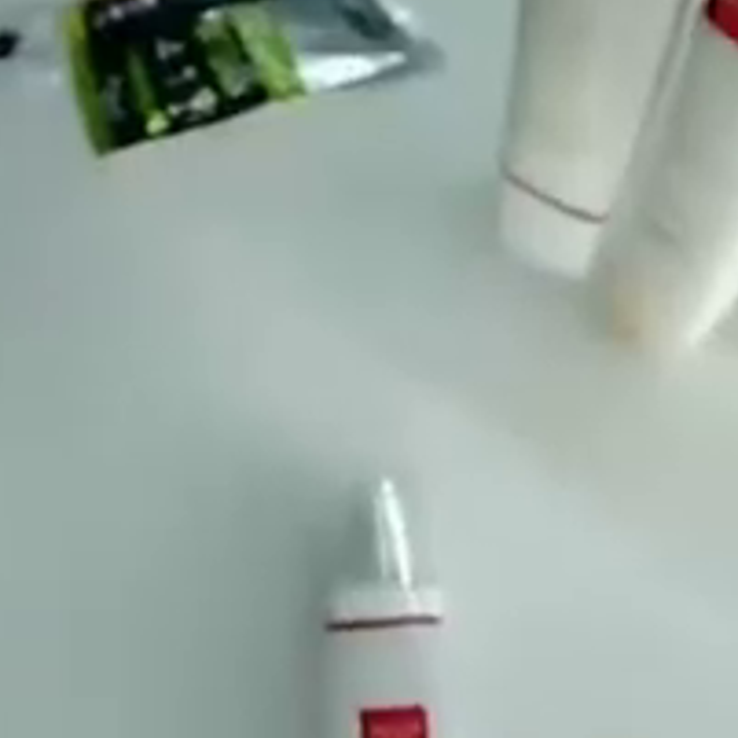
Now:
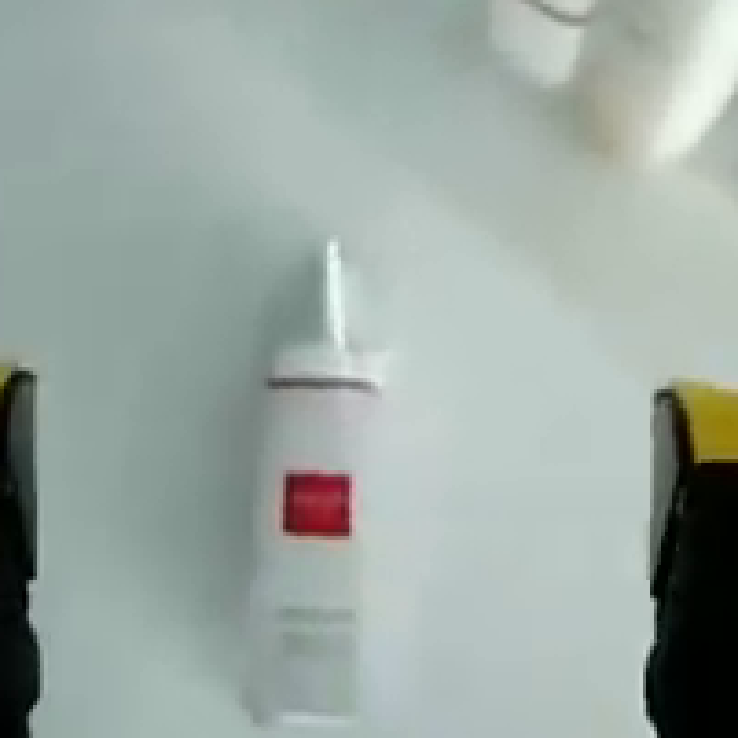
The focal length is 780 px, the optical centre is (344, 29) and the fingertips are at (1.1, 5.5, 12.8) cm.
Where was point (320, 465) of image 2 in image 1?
[393, 700]
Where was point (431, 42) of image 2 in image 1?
[443, 243]
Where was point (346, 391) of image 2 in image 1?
[412, 626]
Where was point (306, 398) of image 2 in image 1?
[372, 638]
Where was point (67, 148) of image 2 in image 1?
[88, 379]
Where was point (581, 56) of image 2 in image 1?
[600, 252]
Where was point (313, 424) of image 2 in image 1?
[382, 661]
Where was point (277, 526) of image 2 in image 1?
out of view
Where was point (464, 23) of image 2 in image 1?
[475, 221]
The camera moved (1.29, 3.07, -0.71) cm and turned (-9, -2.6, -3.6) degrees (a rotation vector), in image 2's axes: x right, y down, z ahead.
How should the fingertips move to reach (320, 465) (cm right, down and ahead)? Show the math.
In image 1: (393, 700)
Lens distortion: significant, but it mostly cancels in the depth
Corrected for the turn = (393, 700) rotated by (9, 2.6, 3.6) degrees = (387, 515)
Disparity in x = 387 - 320 = 67 px
Pixels from centre = 387 - 344 = 43 px
Depth = (focal length * move right - pixels from centre * move ahead) / disparity = (780 * 1.29 - 43 * (-0.71)) / 67 = (1006.2 - (-30.53)) / 67 = 1036.73 / 67 = 15.5 cm
Right of the camera: about -0.6 cm
Down from the camera: about 9.8 cm
From the fingertips = (right, down, depth) - fingertips = (-0.6, 9.8, 15.5) - (1.1, 5.5, 12.8) = (-1.7, 4.3, 2.7) cm
Would closing now pinch that exact spot? no
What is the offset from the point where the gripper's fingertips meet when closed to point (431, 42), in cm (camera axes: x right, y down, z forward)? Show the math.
In image 1: (443, 243)
Lens distortion: too large to triangulate
Depth: about 28.0 cm
Right of the camera = (x - centre x) * depth / focal length = (431 - 344) * 28.0 / 780 = 3.1 cm
Down from the camera = (y - centre y) * depth / focal length = (42 - 29) * 28.0 / 780 = 0.5 cm
From the fingertips = (right, down, depth) - fingertips = (3.1, 0.5, 28.0) - (1.1, 5.5, 12.8) = (2.0, -5.0, 15.2) cm
Would closing now pinch that exact spot? no
